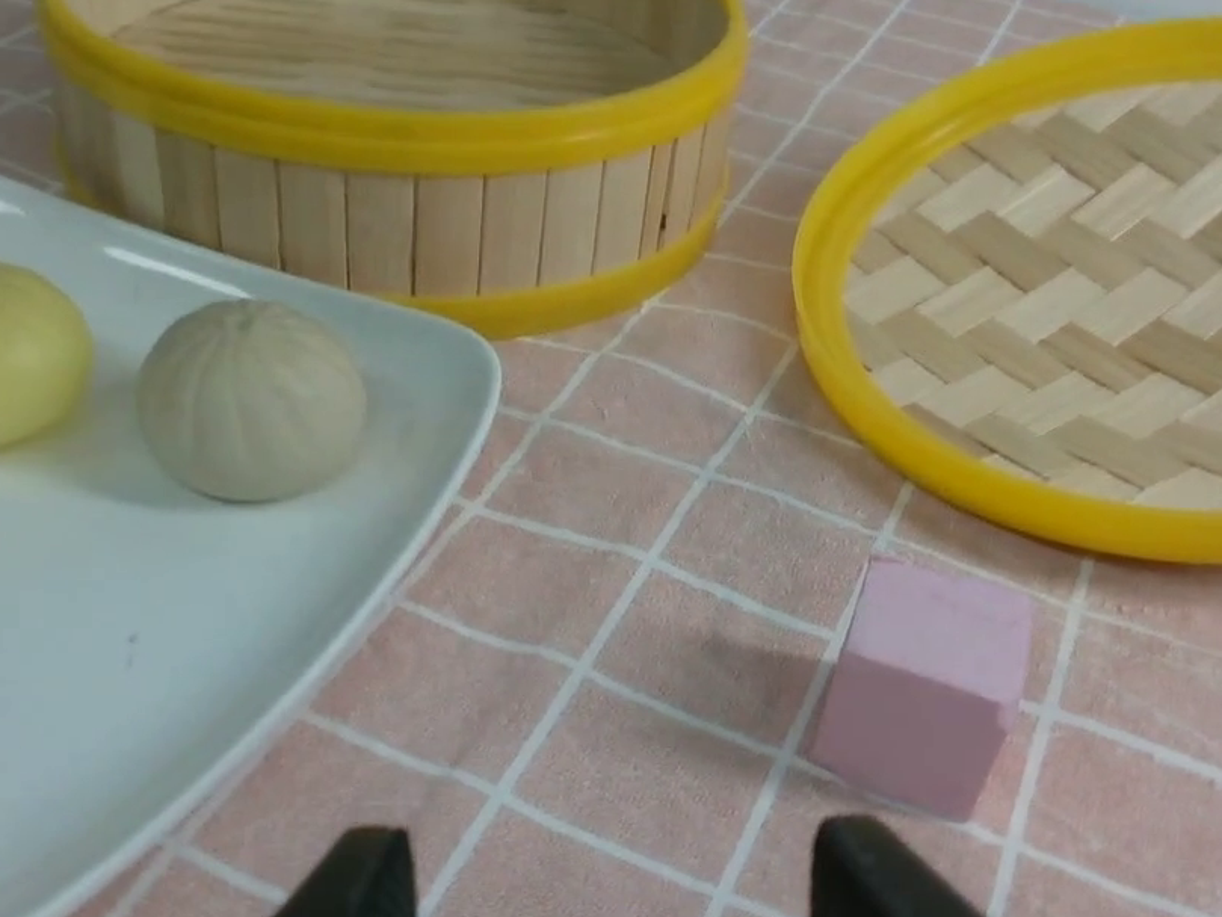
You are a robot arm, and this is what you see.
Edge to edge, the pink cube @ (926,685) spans 3.5 cm.
